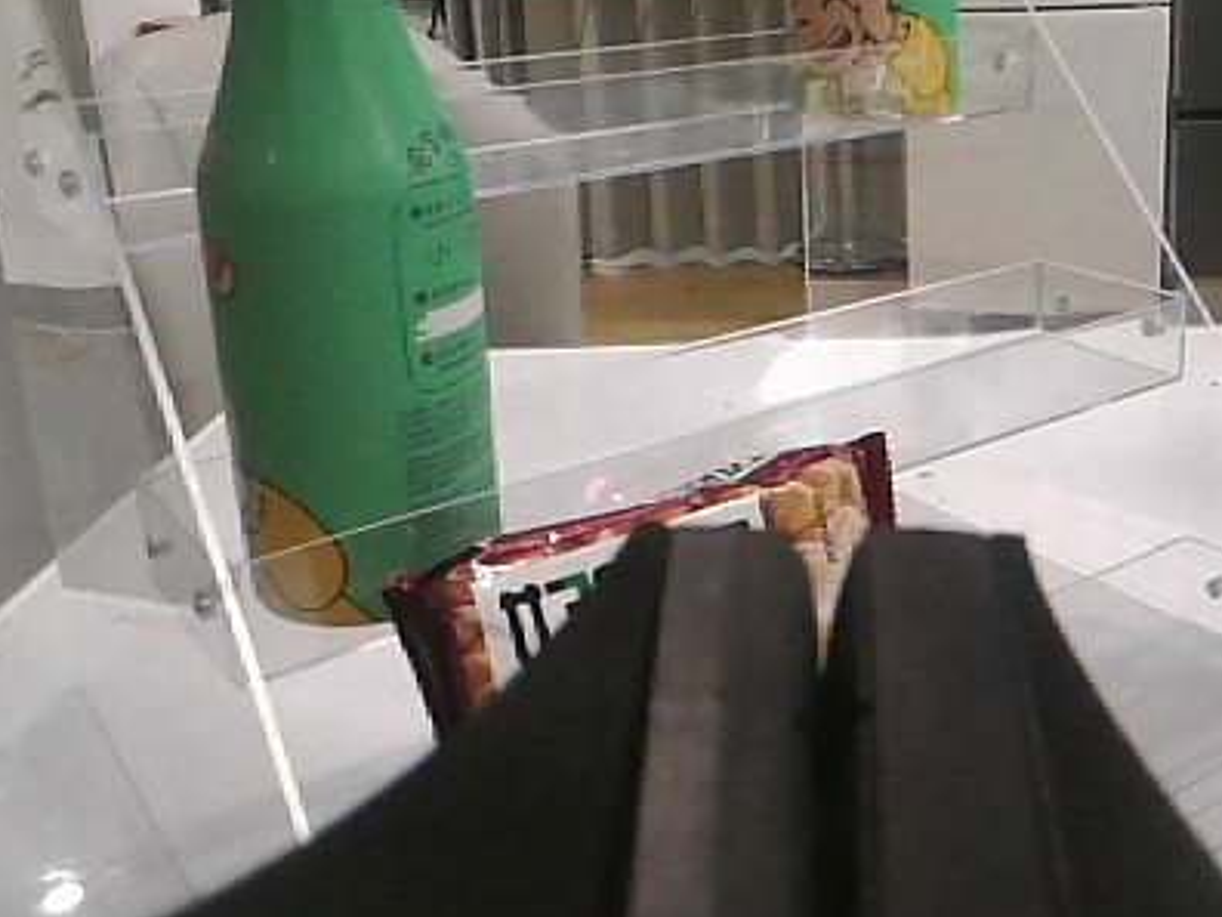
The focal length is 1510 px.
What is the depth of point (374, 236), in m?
0.36
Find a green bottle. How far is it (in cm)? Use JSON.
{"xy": [344, 276], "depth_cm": 36.0}
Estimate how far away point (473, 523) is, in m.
0.38
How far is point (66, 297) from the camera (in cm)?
45.5
